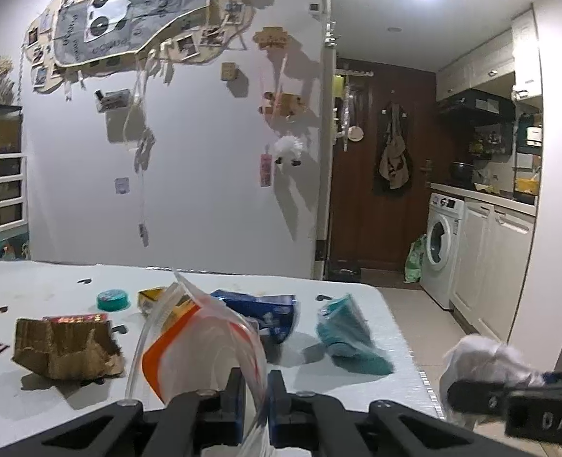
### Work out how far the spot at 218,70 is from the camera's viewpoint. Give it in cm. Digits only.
108.6

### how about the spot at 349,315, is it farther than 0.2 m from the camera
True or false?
True

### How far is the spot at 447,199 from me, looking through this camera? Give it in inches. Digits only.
100.4

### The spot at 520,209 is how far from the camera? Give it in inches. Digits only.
61.4

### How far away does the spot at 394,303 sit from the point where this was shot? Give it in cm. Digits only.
258.2

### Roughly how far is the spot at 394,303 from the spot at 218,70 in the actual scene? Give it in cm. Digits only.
211.8

